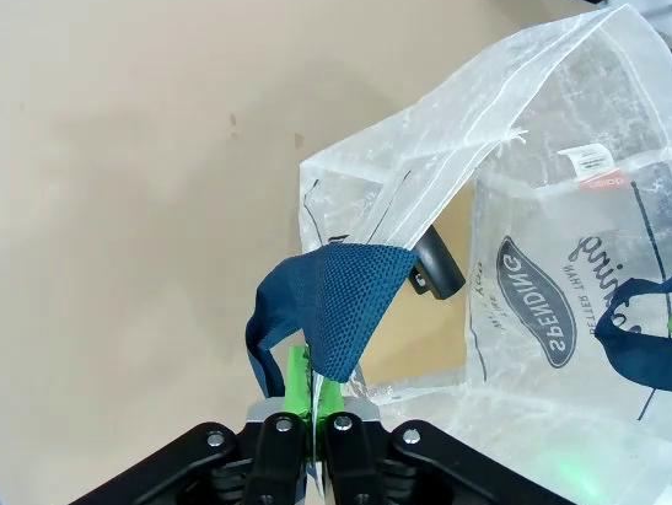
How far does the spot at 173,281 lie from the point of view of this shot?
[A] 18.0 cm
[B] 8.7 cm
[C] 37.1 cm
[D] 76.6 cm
[C] 37.1 cm
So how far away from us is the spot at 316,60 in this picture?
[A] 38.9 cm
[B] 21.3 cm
[A] 38.9 cm
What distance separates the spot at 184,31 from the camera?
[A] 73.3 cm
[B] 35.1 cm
[B] 35.1 cm
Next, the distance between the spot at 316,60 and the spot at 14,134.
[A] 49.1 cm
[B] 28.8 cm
[B] 28.8 cm
